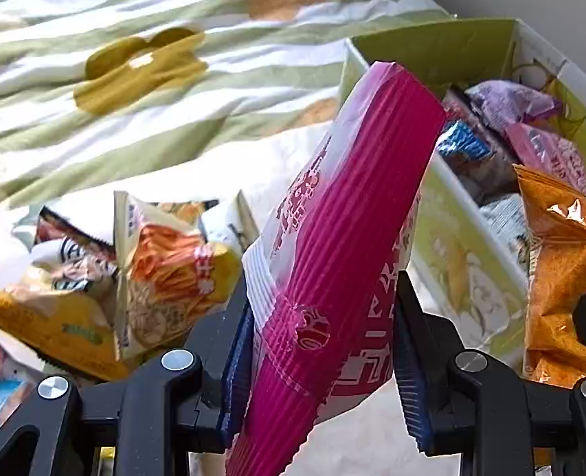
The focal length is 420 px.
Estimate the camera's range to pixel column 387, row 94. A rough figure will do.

0.08 m

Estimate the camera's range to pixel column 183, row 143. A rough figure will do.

0.67 m

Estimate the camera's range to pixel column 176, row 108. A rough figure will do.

0.70 m

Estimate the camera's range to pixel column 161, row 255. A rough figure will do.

0.29 m

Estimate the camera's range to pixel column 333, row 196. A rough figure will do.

0.08 m

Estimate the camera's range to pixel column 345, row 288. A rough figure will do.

0.08 m

